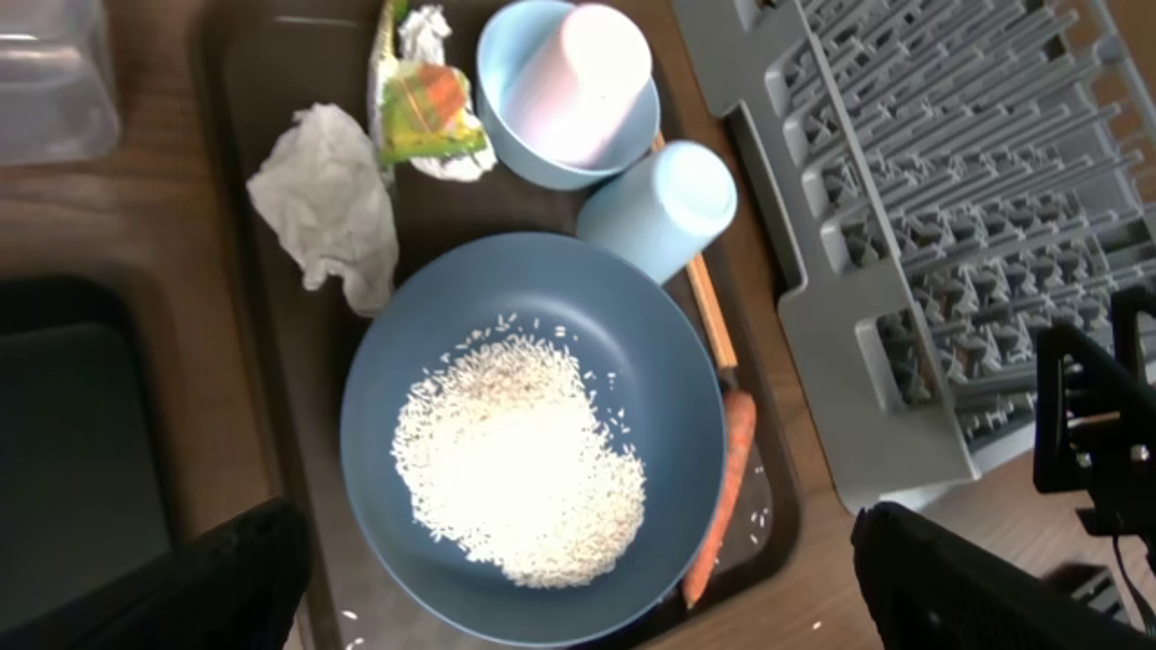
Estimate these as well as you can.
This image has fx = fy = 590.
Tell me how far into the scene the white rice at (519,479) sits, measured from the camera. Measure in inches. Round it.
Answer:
12
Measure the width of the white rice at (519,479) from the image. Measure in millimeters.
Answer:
109
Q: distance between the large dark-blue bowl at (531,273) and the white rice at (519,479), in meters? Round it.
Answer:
0.11
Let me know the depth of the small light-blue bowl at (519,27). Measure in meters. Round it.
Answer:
0.35
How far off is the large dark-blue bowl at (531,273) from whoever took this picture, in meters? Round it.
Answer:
0.33
